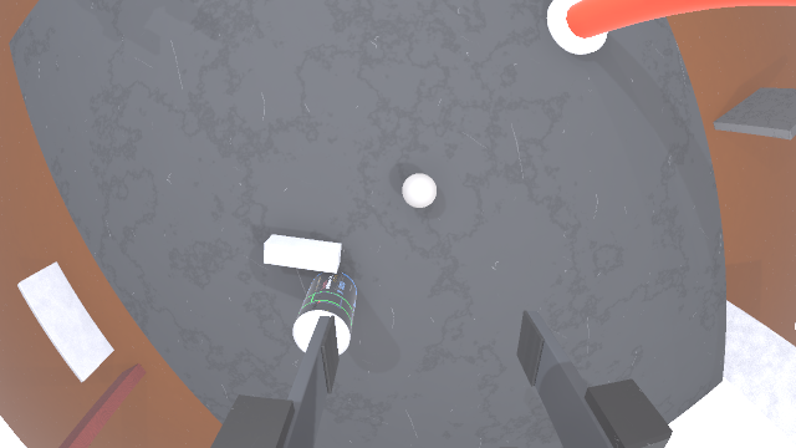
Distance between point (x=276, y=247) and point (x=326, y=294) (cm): 9cm
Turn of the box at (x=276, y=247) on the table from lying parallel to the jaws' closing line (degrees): 9 deg
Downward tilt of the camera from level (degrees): 74 deg
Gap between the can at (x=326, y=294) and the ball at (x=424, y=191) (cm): 13cm
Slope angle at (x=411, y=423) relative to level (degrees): 0 deg
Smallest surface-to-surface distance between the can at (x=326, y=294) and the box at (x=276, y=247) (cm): 1cm
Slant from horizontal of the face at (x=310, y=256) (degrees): 1 deg
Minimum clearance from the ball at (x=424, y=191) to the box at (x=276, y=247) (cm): 10cm
